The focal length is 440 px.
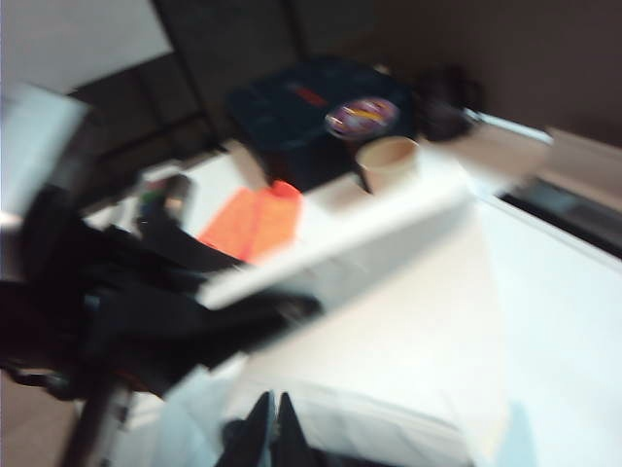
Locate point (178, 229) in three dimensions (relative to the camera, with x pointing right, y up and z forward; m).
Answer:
(-0.068, 0.001, 0.219)

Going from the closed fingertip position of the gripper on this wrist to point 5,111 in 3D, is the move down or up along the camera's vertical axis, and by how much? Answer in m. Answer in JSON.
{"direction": "up", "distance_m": 0.077}

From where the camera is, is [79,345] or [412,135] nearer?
[79,345]

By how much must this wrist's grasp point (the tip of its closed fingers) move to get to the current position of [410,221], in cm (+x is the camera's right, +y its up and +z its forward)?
(4.6, 4.1, 8.0)

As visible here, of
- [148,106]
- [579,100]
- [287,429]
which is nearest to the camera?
[287,429]

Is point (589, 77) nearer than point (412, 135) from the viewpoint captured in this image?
Yes

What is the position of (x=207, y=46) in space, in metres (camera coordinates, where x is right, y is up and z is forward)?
(-0.718, 1.224, 2.924)

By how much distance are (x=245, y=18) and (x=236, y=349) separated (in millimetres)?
3124

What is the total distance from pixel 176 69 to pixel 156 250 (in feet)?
9.84

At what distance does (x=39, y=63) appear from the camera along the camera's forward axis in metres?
2.26

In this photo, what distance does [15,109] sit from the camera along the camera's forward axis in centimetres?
14.6

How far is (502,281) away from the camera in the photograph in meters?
0.47

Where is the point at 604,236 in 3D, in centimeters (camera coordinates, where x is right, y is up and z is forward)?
(31.7, -0.5, 48.8)

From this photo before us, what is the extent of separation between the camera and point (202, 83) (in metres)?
3.04

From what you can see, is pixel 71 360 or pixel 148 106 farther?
pixel 148 106

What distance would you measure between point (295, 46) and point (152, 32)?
106.8 cm

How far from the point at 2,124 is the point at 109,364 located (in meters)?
0.11

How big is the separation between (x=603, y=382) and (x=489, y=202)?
0.27 meters

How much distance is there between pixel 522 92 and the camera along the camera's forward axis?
0.63 meters

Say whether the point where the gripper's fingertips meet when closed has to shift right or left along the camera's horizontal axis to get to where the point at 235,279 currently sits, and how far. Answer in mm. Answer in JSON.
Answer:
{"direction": "left", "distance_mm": 27}

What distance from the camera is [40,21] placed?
2.18 meters

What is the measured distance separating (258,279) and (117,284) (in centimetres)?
6.1

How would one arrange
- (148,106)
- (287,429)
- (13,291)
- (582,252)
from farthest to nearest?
(148,106), (582,252), (13,291), (287,429)

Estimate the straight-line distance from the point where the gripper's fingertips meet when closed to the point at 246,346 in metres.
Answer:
0.12

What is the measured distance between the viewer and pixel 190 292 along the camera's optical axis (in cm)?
20.3

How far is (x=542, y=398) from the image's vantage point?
368 millimetres

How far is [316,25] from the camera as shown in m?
3.15
